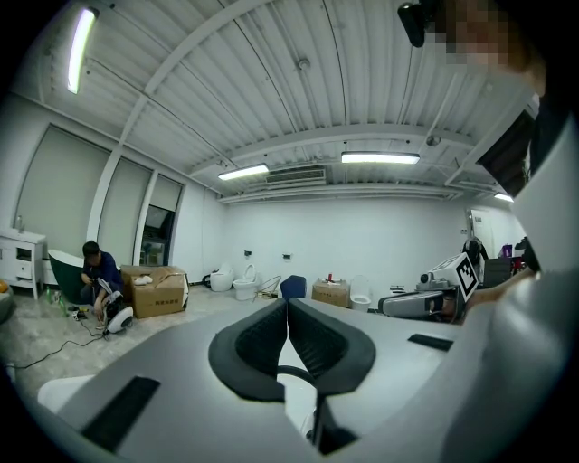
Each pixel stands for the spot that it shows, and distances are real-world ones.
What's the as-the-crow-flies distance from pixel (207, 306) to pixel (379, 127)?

approx. 12.6 feet

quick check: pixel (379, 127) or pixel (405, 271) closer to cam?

pixel (379, 127)

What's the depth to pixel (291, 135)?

approx. 5.7 feet

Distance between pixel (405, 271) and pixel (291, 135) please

approx. 10.9 feet

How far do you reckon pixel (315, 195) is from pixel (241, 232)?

approx. 7.3 feet

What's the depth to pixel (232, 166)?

approx. 8.6 feet

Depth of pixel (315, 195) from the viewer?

approx. 10.3 feet

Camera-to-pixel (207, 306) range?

approx. 6.9 feet

